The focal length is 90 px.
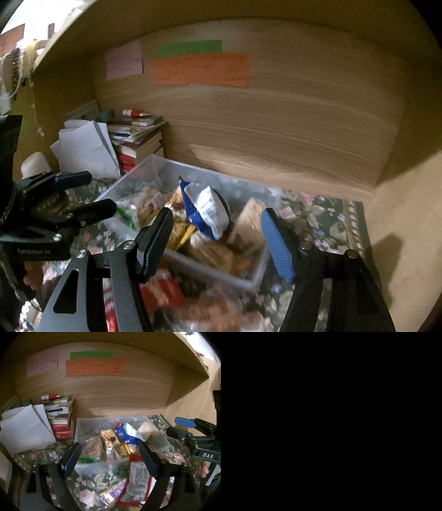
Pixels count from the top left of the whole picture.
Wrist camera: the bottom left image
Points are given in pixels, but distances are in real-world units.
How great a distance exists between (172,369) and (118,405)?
1.183 feet

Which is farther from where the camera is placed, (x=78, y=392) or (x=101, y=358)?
(x=78, y=392)

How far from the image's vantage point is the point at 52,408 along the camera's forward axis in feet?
0.651

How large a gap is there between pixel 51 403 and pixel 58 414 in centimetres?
6.7

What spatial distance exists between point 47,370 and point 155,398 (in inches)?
19.55

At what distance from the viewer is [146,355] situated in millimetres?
244

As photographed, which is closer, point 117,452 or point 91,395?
point 117,452

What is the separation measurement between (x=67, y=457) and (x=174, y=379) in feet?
1.783

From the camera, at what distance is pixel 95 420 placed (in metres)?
0.270

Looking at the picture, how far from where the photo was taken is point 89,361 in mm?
226

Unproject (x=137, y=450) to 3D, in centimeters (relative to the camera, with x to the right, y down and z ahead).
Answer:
(8.0, 8.7, 23.5)

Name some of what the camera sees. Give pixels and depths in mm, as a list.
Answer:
- floral cloth [45, 454]: 174 mm
- purple-labelled packet [117, 490]: 138 mm
- blurred red-edged packet [138, 482]: 117 mm

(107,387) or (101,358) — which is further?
(107,387)

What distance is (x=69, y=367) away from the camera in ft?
0.714

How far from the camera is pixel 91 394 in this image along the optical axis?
11.93 inches

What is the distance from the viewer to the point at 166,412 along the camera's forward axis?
43.9 cm

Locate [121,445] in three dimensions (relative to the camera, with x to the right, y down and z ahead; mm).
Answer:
(31, 72, 242)

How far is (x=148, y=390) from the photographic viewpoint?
1.144ft
